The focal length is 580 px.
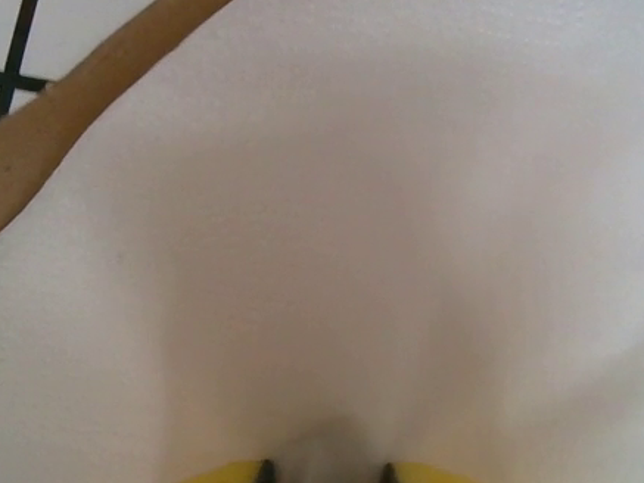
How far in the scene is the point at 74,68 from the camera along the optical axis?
0.137 metres

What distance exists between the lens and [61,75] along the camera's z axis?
0.139 m

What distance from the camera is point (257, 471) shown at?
0.277 feet

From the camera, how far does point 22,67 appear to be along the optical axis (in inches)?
5.51
